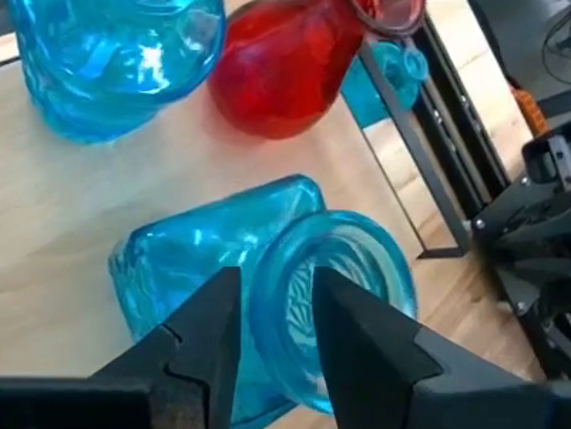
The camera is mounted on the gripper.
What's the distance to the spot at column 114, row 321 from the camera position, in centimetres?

19.8 centimetres.

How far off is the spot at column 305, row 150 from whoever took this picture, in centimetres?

26.6 centimetres, roughly.

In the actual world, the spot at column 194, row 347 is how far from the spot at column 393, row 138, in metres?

0.478 metres or so.

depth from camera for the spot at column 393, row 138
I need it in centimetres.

That's 51.4 centimetres.

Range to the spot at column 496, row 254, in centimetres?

55.6 centimetres.

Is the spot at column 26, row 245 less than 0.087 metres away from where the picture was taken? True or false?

false

